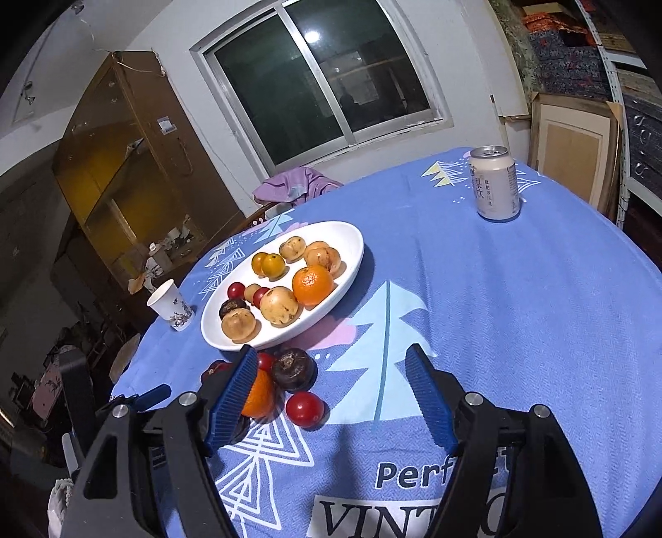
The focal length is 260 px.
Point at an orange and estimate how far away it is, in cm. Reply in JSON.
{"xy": [311, 282], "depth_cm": 27.4}
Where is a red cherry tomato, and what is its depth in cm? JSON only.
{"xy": [304, 408], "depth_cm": 17.6}
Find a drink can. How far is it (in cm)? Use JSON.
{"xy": [490, 163], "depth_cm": 23.7}
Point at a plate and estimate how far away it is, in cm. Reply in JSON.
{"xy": [341, 236], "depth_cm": 36.9}
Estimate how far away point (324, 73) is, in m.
1.08
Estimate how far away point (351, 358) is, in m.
0.23
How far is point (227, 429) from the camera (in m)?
0.07
